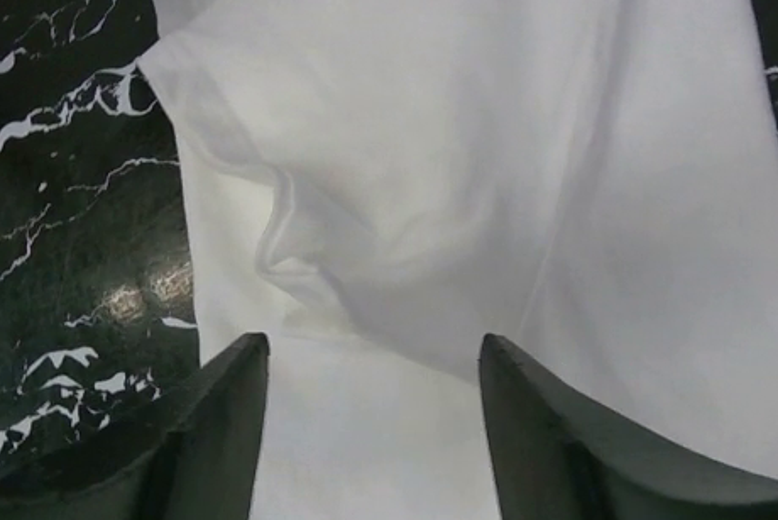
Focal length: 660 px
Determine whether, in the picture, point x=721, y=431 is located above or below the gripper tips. below
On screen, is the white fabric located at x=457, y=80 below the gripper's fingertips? no
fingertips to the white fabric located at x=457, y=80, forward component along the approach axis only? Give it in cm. 13.0 cm
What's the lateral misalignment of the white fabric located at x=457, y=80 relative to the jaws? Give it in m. 0.032 m to the right
